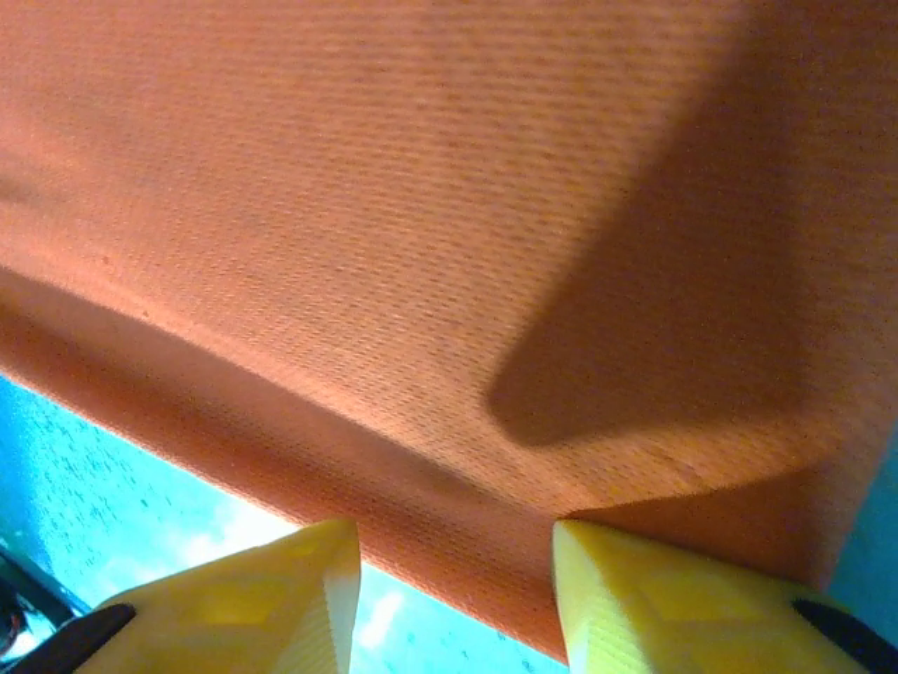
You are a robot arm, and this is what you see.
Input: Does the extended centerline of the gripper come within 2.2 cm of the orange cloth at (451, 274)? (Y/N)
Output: N
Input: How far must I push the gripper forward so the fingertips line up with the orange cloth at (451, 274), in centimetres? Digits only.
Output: 0.8
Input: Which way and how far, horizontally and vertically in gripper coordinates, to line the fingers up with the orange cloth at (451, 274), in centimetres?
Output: 0.1 to the left and 4.6 up
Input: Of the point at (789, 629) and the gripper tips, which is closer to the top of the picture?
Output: the gripper tips
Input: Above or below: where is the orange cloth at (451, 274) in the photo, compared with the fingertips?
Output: above
